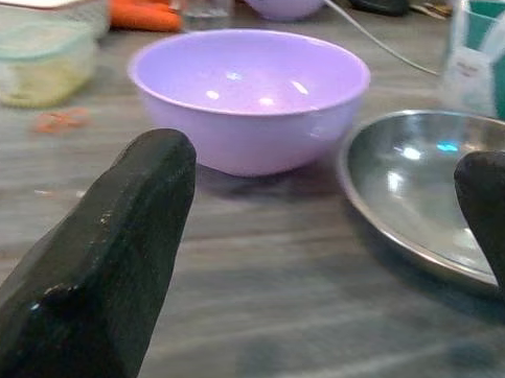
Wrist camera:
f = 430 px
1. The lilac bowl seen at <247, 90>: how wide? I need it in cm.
12 centimetres
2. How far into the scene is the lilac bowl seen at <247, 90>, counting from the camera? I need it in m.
0.31 metres
